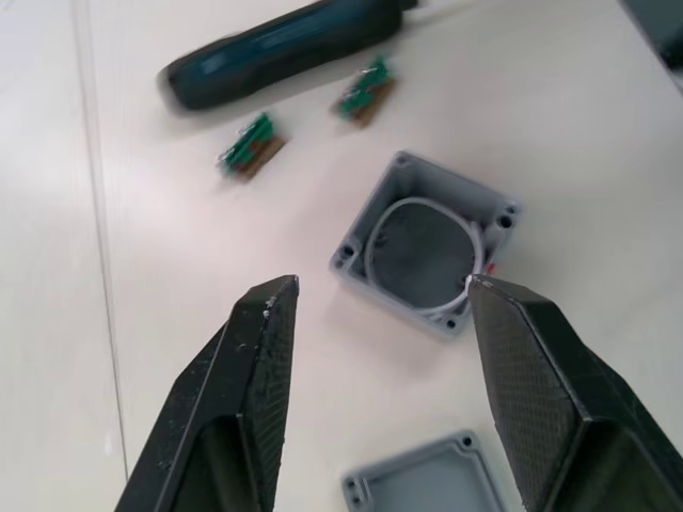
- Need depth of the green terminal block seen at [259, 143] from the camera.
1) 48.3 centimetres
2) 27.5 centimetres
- 2
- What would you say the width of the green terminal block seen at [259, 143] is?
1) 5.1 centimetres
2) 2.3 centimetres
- 2
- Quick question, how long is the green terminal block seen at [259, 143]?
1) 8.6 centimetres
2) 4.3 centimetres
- 2
